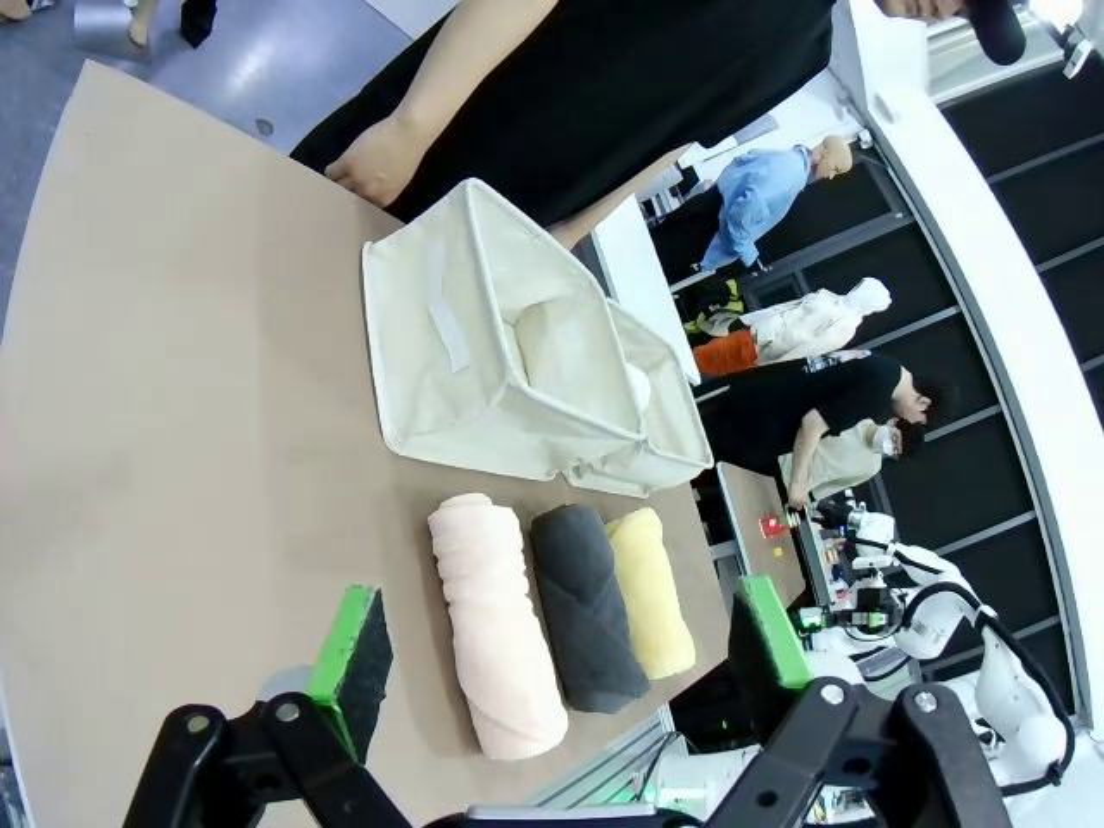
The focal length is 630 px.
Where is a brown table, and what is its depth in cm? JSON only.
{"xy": [154, 433], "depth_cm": 32.2}
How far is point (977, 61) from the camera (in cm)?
310.7
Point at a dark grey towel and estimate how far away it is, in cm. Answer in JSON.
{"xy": [583, 602], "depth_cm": 58.3}
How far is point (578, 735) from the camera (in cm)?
57.8
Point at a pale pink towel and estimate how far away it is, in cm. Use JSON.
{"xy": [495, 621], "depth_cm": 45.8}
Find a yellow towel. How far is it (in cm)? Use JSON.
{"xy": [649, 589], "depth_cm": 73.5}
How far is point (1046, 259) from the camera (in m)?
3.076
